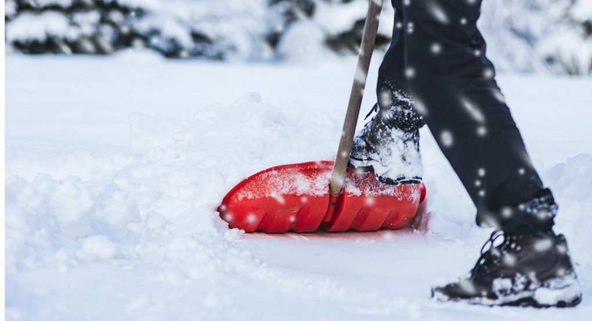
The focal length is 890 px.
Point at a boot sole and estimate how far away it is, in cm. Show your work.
Position in the image: (526, 296)
Edges: (434, 299), (581, 294)
Size in the image = √((581 - 434)² + (299 - 294)²) = 147 px
Physical size ≈ 29.9 cm
Depth = focal length × physical size / size in the image = 890 × 29.9 / 147 = 181.0 cm
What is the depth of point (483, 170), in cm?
178.7
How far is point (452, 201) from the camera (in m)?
2.609
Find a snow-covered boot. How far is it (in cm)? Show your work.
Position in the image: (519, 274)
Edges: (432, 289), (572, 266)
Size in the image = √((572 - 432)² + (289 - 266)²) = 142 px
Physical size ≈ 29.1 cm
Depth = focal length × physical size / size in the image = 890 × 29.1 / 142 = 182.4 cm
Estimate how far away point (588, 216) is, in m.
2.228
